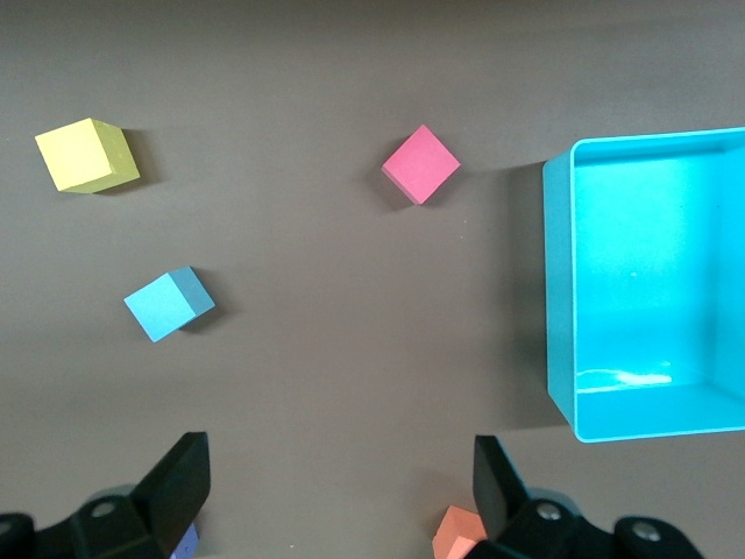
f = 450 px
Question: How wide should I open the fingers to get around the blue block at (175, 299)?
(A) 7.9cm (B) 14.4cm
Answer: (A)

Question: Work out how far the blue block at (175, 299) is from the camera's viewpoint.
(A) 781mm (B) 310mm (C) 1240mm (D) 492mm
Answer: (D)

